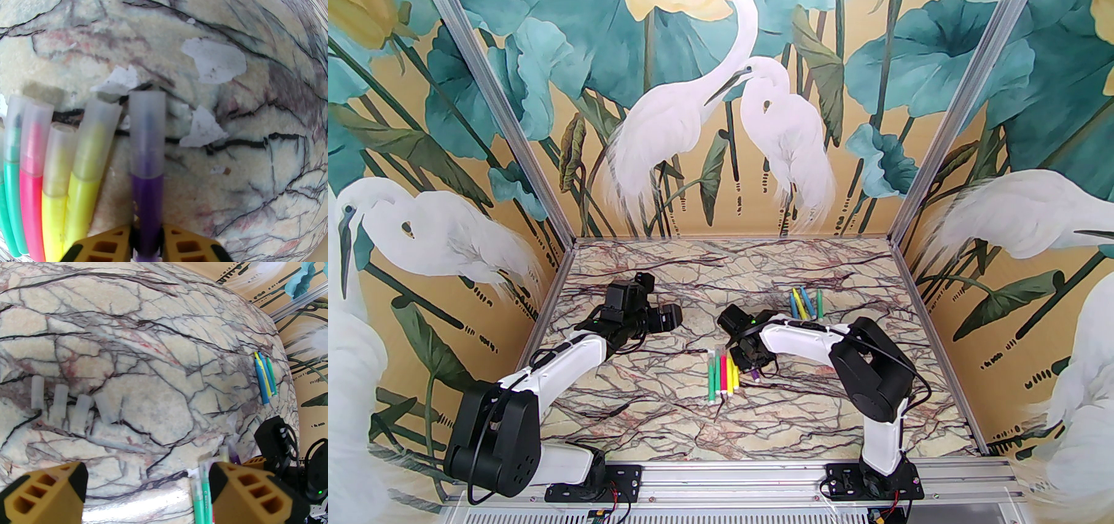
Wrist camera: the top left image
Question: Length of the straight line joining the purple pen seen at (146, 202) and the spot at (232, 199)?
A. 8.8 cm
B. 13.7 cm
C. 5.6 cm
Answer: C. 5.6 cm

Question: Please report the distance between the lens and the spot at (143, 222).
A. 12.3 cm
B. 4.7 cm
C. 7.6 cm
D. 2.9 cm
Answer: C. 7.6 cm

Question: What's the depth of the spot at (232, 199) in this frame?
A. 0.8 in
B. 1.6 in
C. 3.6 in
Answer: C. 3.6 in

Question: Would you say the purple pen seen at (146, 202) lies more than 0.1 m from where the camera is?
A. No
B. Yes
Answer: A. No

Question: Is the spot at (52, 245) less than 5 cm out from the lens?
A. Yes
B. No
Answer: B. No

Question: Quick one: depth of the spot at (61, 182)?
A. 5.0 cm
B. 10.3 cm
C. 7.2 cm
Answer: C. 7.2 cm

